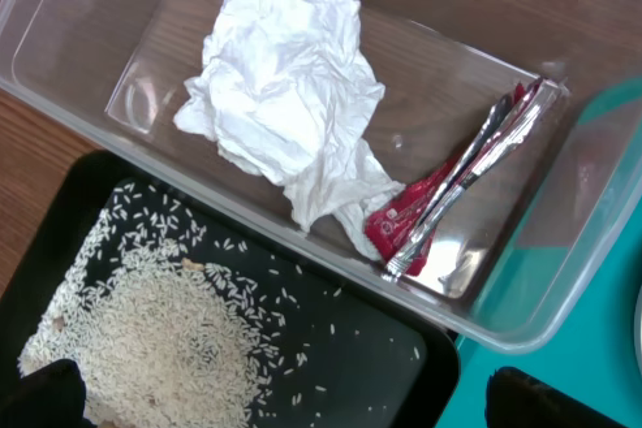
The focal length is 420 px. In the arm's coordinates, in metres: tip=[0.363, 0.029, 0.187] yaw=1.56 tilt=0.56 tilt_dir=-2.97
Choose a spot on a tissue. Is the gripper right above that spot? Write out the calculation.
Tissue: at (284, 91)
Spot straight below the gripper: (319, 313)
Offset right in the picture: about -0.022 m
Offset up in the picture: about 0.142 m
Picture right, in the arm's axes = (cos(yaw), sin(yaw)) = (cos(1.56), sin(1.56)) = (0.011, 1.000)
Picture up, in the arm's axes = (-sin(yaw), cos(yaw)) = (-1.000, 0.011)
Move = offset right * picture right + offset up * picture up = -0.022 * (0.011, 1.000) + 0.142 * (-1.000, 0.011) = (-0.142, -0.020) m
Target = tip + move = (0.363, 0.029) + (-0.142, -0.020) = (0.221, 0.009) m
Length of the move = sqrt((-0.142)^2 + (-0.020)^2) = 0.143 m
Lined up (within 0.02 m)? 0.143 >= 0.02, so no
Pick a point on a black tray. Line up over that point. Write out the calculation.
Black tray: at (99, 171)
Spot straight below the gripper: (319, 313)
Offset right in the picture: about -0.151 m
Offset up in the picture: about 0.096 m
Picture right, in the arm's axes = (cos(yaw), sin(yaw)) = (cos(1.56), sin(1.56)) = (0.011, 1.000)
Picture up, in the arm's axes = (-sin(yaw), cos(yaw)) = (-1.000, 0.011)
Move = offset right * picture right + offset up * picture up = -0.151 * (0.011, 1.000) + 0.096 * (-1.000, 0.011) = (-0.098, -0.150) m
Target = tip + move = (0.363, 0.029) + (-0.098, -0.150) = (0.265, -0.121) m
Length of the move = sqrt((-0.098)^2 + (-0.150)^2) = 0.179 m
Lined up before moving (within 0.02 m)? 0.179 >= 0.02, so no
